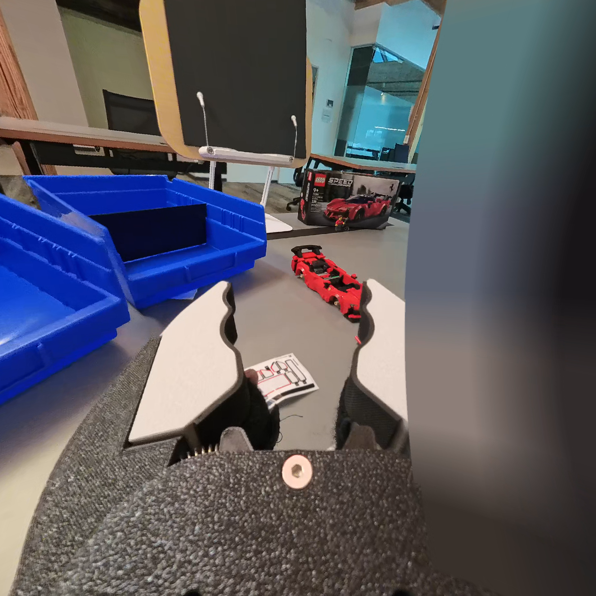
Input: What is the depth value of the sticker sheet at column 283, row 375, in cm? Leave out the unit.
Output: 25.0
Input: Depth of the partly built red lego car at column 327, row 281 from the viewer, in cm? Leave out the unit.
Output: 37.4
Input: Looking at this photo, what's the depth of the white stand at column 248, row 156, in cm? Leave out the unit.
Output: 51.9
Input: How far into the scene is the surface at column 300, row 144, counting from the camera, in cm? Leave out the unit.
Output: 60.0
